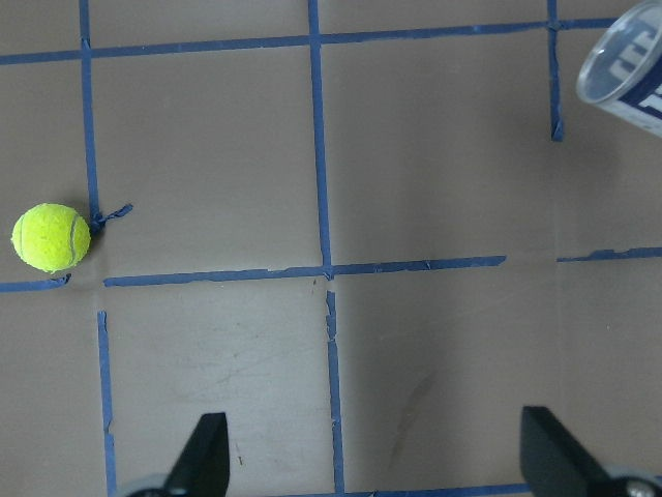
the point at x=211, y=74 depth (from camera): 49 cm.
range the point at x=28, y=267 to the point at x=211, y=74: 28 cm.
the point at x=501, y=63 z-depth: 49 cm.
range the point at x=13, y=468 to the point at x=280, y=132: 46 cm.
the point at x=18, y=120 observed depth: 50 cm.
